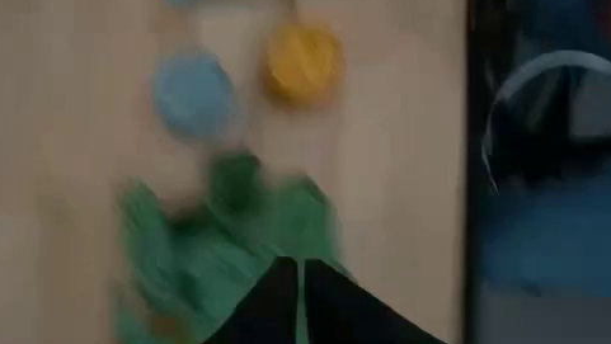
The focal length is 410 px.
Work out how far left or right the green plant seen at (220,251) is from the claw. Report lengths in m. left by 0.043 metres
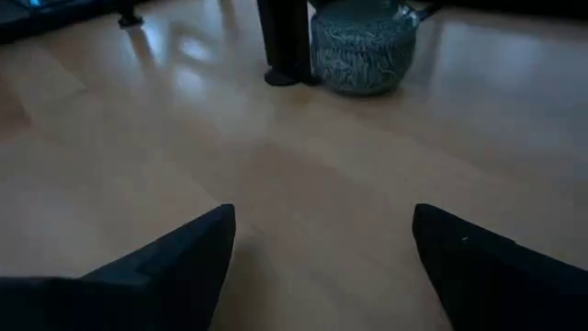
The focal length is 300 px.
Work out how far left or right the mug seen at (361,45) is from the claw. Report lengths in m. right by 0.024 metres
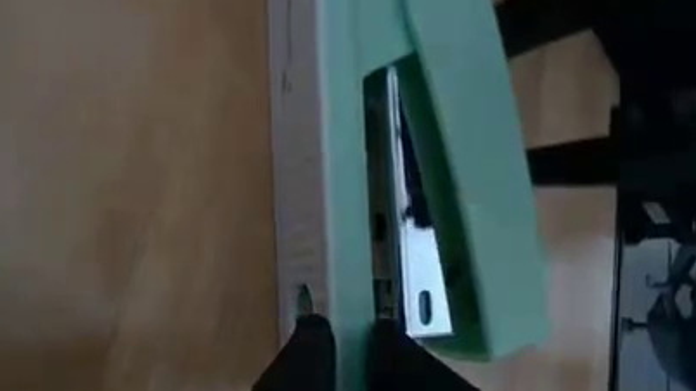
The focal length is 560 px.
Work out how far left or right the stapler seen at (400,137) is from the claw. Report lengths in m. right by 0.013 metres
